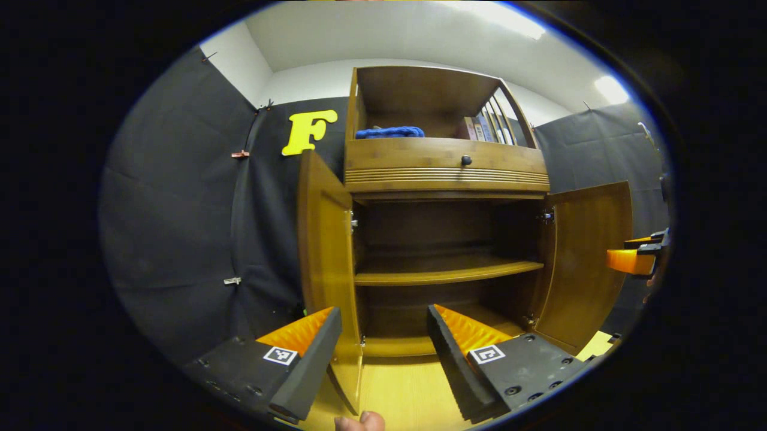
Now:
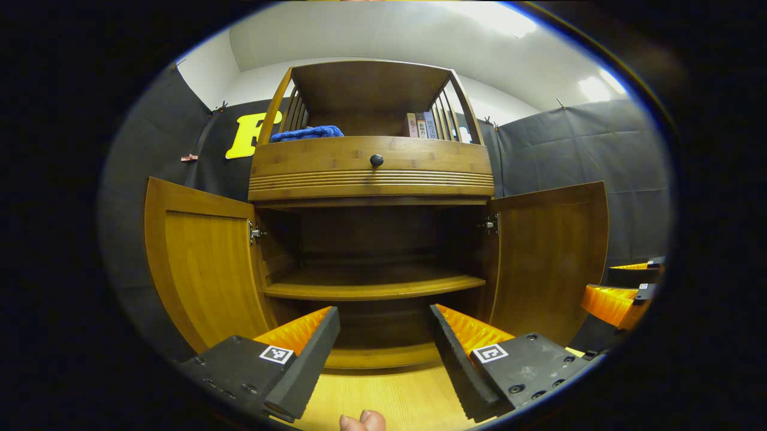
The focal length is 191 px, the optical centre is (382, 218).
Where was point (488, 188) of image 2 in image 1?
[545, 185]
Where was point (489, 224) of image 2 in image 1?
[546, 215]
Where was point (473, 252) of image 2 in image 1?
[535, 240]
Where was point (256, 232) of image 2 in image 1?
[354, 222]
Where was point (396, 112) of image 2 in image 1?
[449, 115]
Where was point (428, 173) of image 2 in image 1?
[502, 173]
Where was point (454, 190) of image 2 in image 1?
[522, 187]
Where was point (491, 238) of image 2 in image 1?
[548, 227]
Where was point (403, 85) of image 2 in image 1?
[458, 90]
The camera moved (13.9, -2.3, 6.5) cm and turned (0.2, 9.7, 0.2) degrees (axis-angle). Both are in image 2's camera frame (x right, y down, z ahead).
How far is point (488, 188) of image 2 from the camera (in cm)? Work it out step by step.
Match in image 1: (545, 185)
Lens distortion: too large to triangulate
Depth by eye ≈ 40.3 cm
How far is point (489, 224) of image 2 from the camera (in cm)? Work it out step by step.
Match in image 1: (546, 215)
Lens distortion: too large to triangulate
Depth by eye ≈ 39.3 cm
